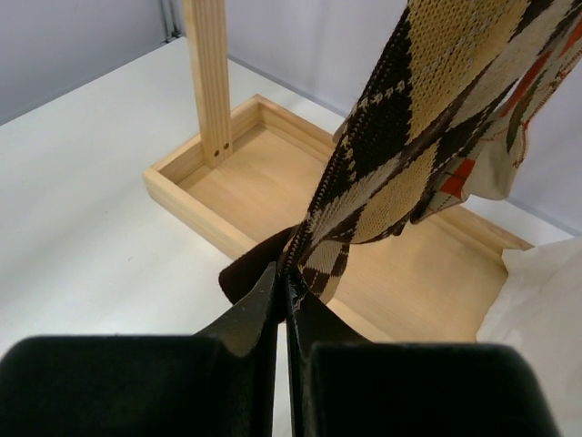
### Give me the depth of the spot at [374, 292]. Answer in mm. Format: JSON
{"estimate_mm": 444}

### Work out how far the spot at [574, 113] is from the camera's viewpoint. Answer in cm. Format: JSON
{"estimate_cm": 46.2}

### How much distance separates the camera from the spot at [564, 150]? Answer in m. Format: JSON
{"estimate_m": 0.496}

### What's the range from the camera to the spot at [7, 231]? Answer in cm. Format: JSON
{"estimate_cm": 45.6}

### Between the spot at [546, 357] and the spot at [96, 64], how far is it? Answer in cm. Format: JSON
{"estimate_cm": 87.1}

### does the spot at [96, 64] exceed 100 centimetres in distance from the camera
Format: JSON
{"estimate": false}

